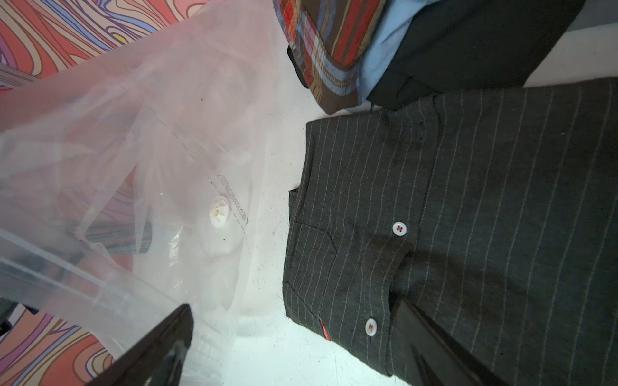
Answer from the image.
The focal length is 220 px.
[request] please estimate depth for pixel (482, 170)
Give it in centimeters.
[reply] 17.2 cm
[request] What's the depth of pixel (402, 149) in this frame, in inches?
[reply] 8.4 in
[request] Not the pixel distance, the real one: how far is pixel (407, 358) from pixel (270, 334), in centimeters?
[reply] 25.3 cm
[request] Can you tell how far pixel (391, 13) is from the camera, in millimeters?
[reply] 156 mm
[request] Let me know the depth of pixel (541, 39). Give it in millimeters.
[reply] 150 mm
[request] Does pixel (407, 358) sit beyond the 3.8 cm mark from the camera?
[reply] yep
